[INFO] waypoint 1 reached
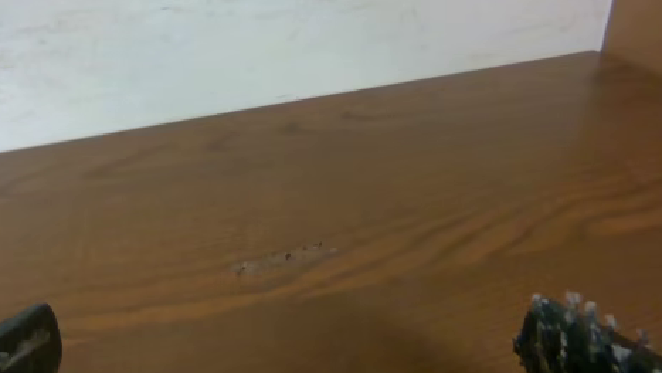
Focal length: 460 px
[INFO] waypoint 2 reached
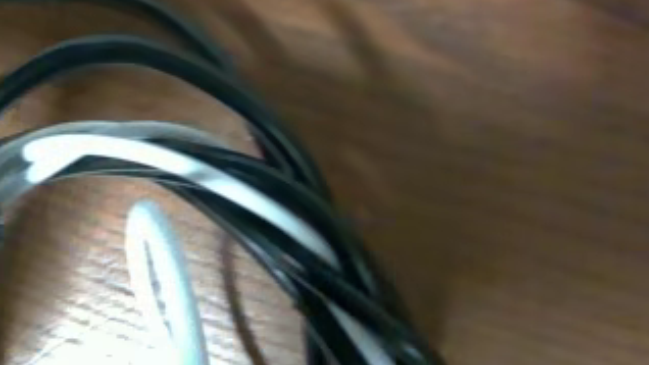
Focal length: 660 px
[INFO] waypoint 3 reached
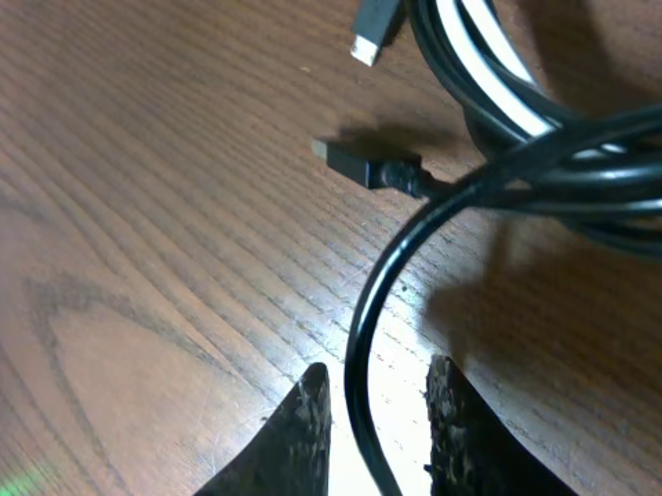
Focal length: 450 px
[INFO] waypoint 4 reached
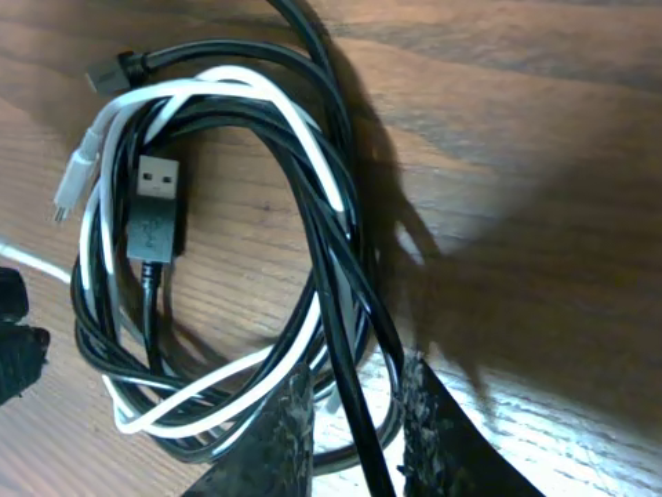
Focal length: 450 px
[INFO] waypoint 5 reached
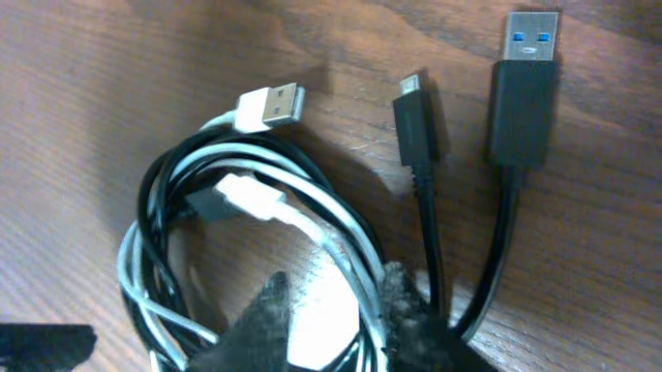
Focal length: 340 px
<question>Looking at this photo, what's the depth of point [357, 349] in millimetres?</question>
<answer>110 mm</answer>
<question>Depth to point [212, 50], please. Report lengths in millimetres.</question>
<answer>135 mm</answer>
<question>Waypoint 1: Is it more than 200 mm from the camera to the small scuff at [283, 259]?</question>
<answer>yes</answer>
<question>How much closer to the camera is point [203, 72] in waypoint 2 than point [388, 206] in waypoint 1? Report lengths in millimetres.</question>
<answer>269 mm</answer>
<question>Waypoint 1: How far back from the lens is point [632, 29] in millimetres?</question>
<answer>619 mm</answer>
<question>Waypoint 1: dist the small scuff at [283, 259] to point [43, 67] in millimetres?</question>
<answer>384 mm</answer>
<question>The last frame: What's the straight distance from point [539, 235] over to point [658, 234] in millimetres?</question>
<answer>26 mm</answer>
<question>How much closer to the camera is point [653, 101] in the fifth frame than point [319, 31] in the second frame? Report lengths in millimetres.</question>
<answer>64 mm</answer>
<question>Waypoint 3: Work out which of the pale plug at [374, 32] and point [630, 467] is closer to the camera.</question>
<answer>point [630, 467]</answer>
